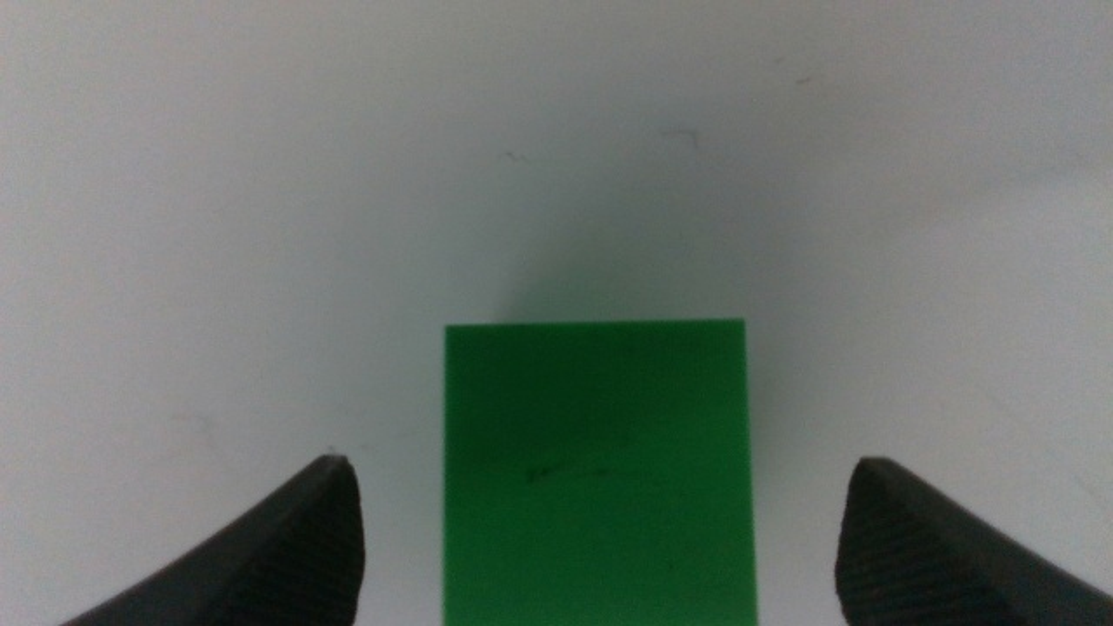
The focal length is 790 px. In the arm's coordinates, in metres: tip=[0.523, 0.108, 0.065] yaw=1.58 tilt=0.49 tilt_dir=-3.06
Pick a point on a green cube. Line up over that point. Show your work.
Green cube: at (599, 470)
Where the gripper would land: (599, 512)
Error right in the image ≈ 0.000 m
Error up in the image ≈ 0.007 m
Image right, in the arm's axes = (cos(yaw), sin(yaw)) = (cos(1.58), sin(1.58)) = (-0.009, 1.000)
Image up, in the arm's axes = (-sin(yaw), cos(yaw)) = (-1.000, -0.009)
Move = error right · image right + error up · image up = 0.000 · (-0.009, 1.000) + 0.007 · (-1.000, -0.009) = (-0.007, 0.000) m
Goal = tip + move = (0.523, 0.108) + (-0.007, 0.000) = (0.516, 0.108) m
Length of the move = √((-0.007)² + 0.000²) = 0.007 m
Lined up before the move (within 0.02 m)? 0.007 < 0.02, so yes
